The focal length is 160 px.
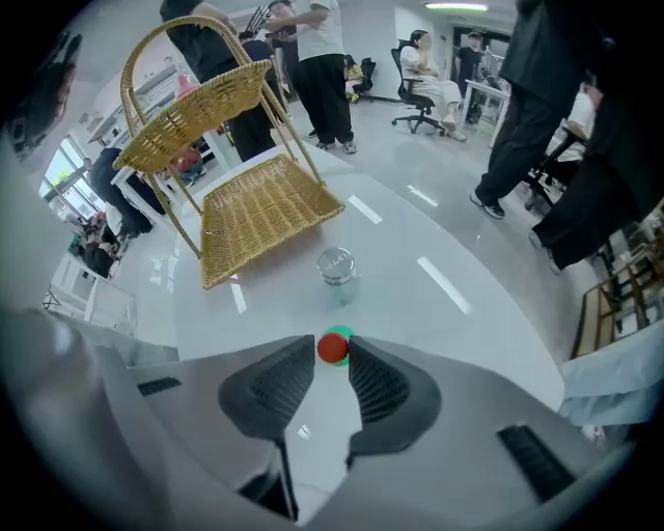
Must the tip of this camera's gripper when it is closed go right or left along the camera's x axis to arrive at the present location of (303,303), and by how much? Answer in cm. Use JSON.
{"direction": "left", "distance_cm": 3.3}

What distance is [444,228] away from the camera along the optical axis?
739mm

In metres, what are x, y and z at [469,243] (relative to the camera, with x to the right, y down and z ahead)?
(0.730, -0.103, 0.673)

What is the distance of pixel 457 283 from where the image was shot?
182 millimetres

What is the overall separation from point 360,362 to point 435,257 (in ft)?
0.64

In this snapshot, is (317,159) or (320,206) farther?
(317,159)

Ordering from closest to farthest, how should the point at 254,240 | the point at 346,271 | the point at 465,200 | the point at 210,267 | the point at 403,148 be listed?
the point at 346,271
the point at 210,267
the point at 254,240
the point at 465,200
the point at 403,148

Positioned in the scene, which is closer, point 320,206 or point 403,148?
point 320,206

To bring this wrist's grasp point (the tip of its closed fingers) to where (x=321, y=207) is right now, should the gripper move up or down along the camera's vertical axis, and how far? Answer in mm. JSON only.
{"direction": "up", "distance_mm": 141}

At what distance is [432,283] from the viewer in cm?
18.9

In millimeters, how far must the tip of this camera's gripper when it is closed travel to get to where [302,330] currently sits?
94

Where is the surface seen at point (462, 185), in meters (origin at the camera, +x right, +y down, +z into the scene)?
(0.951, -0.570, 0.881)

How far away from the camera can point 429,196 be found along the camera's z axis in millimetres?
860

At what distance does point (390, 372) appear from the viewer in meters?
0.06

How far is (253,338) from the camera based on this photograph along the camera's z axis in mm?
190

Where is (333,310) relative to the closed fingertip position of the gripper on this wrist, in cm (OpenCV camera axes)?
(0.8, 0.9, 8.8)

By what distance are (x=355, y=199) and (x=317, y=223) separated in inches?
5.06

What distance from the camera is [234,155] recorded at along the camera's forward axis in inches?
70.77

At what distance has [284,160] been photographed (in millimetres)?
303

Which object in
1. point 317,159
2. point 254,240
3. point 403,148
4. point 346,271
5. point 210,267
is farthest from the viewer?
point 403,148

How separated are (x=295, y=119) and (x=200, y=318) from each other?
10.647 ft

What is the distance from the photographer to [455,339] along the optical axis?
152mm

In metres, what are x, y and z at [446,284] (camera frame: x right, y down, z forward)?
(0.156, 0.030, 0.185)

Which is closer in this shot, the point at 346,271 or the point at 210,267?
the point at 346,271

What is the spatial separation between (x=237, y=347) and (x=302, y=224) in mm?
210

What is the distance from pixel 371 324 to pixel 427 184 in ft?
3.74

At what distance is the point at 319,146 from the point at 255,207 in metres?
1.37
